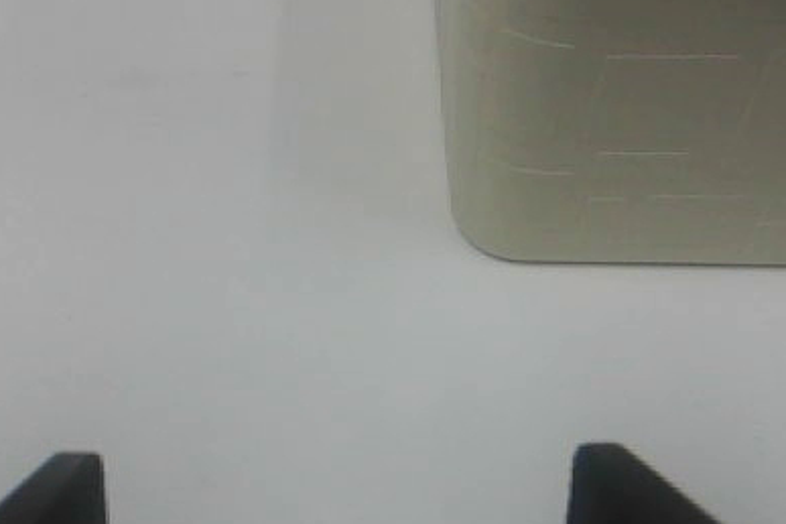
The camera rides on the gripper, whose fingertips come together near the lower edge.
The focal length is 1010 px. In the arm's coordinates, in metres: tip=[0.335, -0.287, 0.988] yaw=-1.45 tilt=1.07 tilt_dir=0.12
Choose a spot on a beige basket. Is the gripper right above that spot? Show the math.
Beige basket: at (699, 72)
Where the gripper would land: below the picture
Gap right in the picture ≈ 0.133 m
Gap up in the picture ≈ 0.224 m
Picture right, in the arm's axes = (cos(yaw), sin(yaw)) = (cos(-1.45), sin(-1.45)) = (0.121, -0.993)
Picture up, in the arm's axes = (-sin(yaw), cos(yaw)) = (0.993, 0.121)
Move = gap right × picture right + gap up × picture up = 0.133 × (0.121, -0.993) + 0.224 × (0.993, 0.121) = (0.239, -0.105) m
Goal = tip + move = (0.335, -0.287) + (0.239, -0.105) = (0.574, -0.392) m
Distance to move = √(0.239² + (-0.105)²) = 0.261 m
Lined up (within 0.02 m)? 0.261 ≥ 0.02, so no
